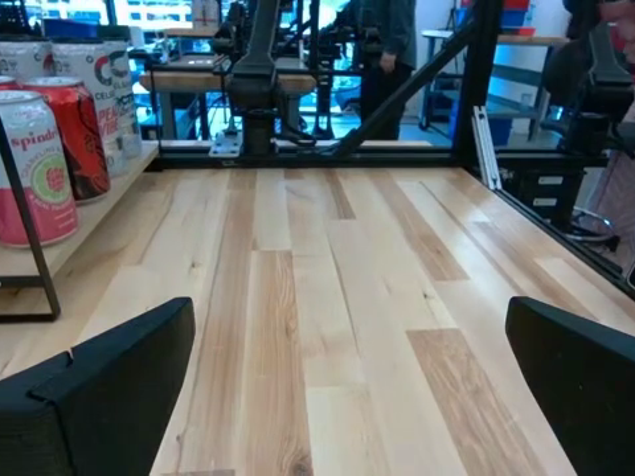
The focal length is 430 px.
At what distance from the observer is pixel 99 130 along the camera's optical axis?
1.485 ft

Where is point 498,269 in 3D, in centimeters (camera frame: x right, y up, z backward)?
(18.9, -3.3, -44.9)

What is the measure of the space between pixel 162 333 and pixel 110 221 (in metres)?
0.490

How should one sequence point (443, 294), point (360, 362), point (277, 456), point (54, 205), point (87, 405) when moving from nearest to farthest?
1. point (87, 405)
2. point (277, 456)
3. point (360, 362)
4. point (54, 205)
5. point (443, 294)

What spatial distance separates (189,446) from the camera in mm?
242

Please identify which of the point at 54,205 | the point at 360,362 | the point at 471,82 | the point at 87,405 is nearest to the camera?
the point at 87,405

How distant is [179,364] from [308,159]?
25.90 inches

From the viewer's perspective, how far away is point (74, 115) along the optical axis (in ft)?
1.300

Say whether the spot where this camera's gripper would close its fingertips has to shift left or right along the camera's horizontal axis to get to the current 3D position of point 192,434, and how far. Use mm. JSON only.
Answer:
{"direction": "left", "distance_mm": 82}

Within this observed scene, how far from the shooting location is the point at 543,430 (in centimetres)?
27.0

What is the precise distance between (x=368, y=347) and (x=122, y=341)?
269 mm

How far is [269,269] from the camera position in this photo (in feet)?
1.428

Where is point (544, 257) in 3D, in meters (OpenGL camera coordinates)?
(0.253, -0.021, -0.479)

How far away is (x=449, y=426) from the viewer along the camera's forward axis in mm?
264

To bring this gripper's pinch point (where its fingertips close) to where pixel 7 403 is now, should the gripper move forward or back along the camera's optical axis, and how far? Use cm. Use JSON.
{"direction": "back", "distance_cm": 5.3}

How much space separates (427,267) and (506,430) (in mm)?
205

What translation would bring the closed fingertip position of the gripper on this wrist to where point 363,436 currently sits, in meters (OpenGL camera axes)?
(0.018, -0.099, -0.144)

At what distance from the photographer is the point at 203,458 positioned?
9.27 inches

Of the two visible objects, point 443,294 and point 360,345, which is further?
point 443,294

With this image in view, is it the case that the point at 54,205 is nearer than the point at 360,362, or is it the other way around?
the point at 360,362

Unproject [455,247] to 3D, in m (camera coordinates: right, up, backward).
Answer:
(0.158, -0.011, -0.492)

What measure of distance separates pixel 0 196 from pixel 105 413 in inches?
13.30

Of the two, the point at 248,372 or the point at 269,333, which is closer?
the point at 248,372

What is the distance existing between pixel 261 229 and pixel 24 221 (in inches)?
10.31

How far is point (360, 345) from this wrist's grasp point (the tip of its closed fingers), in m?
0.229

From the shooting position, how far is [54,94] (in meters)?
0.383

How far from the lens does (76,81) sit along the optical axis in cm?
41.6
